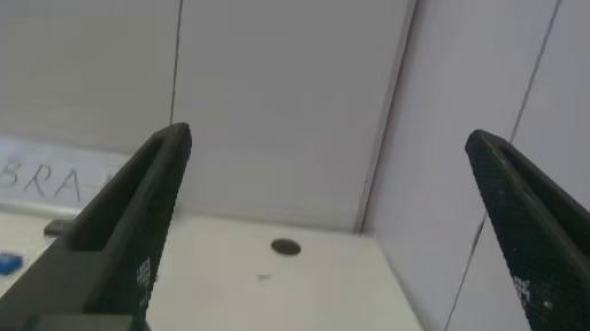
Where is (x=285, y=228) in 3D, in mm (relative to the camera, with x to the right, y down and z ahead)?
(-19, 131, 791)

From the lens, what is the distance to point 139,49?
659 millimetres

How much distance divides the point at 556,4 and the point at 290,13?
1.337 ft

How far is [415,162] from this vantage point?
67.3cm

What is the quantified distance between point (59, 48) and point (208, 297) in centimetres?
49.8

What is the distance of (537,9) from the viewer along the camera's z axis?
0.428 m

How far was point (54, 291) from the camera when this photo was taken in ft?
0.221

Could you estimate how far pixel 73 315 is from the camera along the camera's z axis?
63mm

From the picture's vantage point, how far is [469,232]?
51.6 centimetres

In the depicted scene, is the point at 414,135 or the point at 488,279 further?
the point at 414,135

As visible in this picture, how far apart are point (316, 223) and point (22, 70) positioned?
2.049 feet

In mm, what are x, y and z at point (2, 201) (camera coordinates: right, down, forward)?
(-522, 65, 669)

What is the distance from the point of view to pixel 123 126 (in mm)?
700

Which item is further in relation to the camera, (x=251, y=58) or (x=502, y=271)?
(x=251, y=58)

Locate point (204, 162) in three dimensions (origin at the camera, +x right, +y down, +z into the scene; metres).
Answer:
(-0.178, -0.006, 0.737)

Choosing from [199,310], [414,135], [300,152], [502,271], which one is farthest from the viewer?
[300,152]

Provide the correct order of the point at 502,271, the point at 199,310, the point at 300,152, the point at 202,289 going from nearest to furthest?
the point at 502,271
the point at 199,310
the point at 202,289
the point at 300,152

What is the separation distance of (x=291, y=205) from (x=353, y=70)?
0.988ft

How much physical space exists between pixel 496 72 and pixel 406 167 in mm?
258

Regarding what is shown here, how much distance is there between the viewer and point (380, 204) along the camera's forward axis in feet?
2.616

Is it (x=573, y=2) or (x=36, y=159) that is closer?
(x=573, y=2)

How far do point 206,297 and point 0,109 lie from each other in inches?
20.19

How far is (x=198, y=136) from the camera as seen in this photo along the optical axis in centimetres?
71.8
